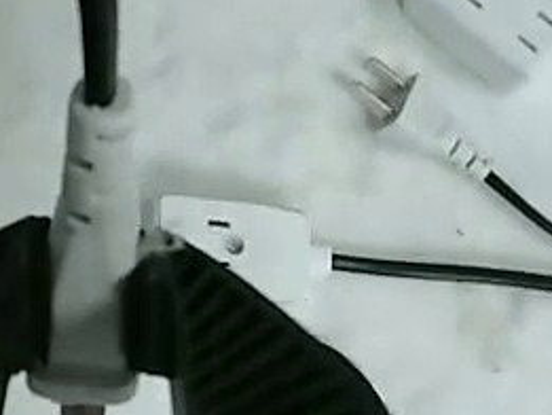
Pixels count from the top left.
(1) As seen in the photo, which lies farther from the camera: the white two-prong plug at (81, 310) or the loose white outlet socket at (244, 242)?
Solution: The loose white outlet socket.
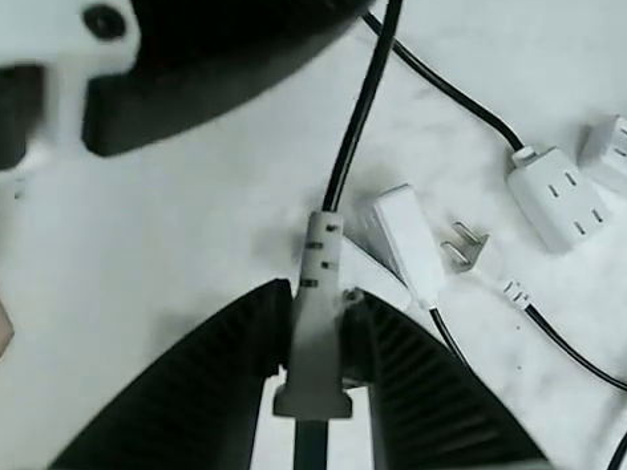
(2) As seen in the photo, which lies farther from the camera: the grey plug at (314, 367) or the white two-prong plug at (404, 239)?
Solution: The white two-prong plug.
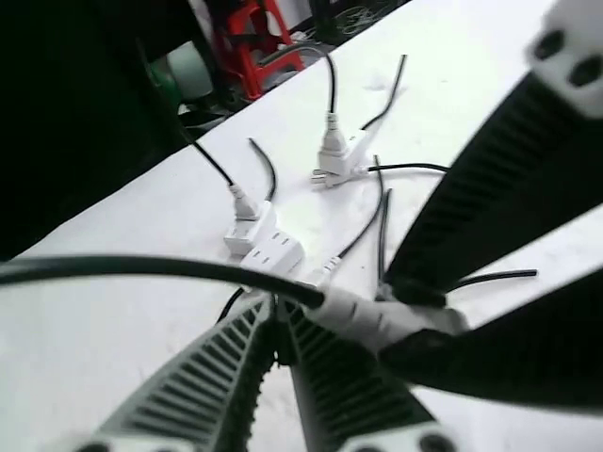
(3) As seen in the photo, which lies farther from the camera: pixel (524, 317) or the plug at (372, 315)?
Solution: The plug at (372, 315).
